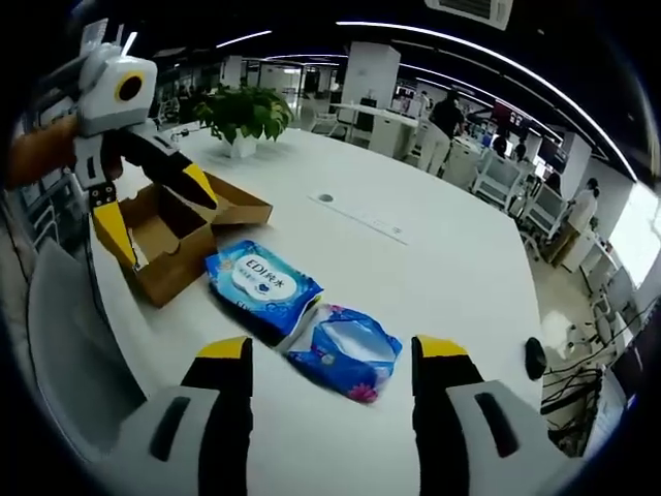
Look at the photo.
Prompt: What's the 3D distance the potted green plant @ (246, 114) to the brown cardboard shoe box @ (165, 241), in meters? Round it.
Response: About 0.51 m

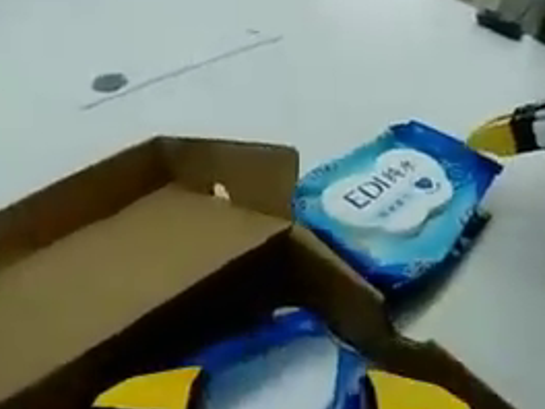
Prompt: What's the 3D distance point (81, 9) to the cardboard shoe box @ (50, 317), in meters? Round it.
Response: About 0.60 m

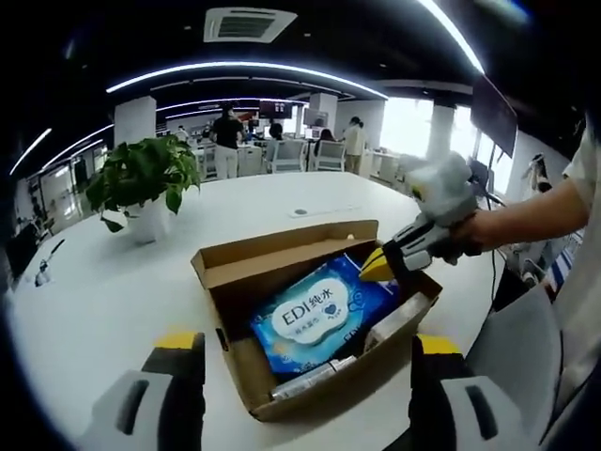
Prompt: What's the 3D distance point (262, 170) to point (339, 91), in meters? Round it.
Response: About 3.93 m

